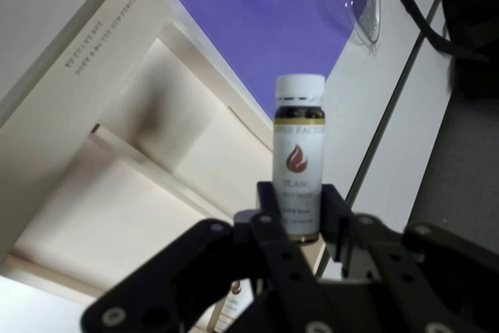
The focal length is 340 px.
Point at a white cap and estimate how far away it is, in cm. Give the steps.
Location: (299, 87)
Edge pixels: (276, 90), (323, 90)
Size in the image = 323 − 276 = 47 px
Real size ≈ 2.1 cm
Distance from the camera = focal length × real size ÷ size in the image = 340 × 2.1 ÷ 47 = 15.2 cm
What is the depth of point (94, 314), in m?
0.08
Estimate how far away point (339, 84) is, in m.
0.42
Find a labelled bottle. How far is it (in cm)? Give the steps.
Location: (299, 121)
Edge pixels: (273, 157), (322, 159)
Size in the image = √((322 − 273)² + (159 − 157)²) = 49 px
Real size ≈ 2.2 cm
Distance from the camera = focal length × real size ÷ size in the image = 340 × 2.2 ÷ 49 = 15.3 cm
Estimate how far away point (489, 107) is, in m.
0.64
